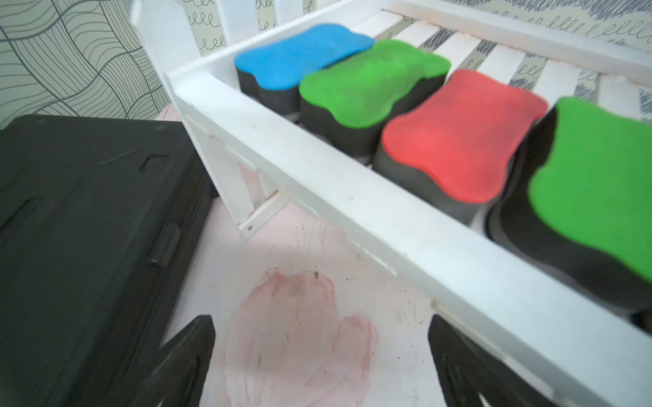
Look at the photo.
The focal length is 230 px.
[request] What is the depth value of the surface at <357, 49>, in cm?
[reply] 11.4 cm
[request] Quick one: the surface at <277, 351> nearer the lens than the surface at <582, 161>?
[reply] No
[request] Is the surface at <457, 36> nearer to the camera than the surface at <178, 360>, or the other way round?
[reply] The surface at <178, 360>
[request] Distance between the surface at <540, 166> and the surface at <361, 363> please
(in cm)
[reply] 16.0 cm
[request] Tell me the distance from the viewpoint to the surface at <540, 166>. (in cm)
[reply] 7.3 cm
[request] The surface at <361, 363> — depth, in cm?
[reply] 16.7 cm
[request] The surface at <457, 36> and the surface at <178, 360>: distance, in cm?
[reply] 24.9 cm
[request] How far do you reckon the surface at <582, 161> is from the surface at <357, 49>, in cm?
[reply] 9.7 cm
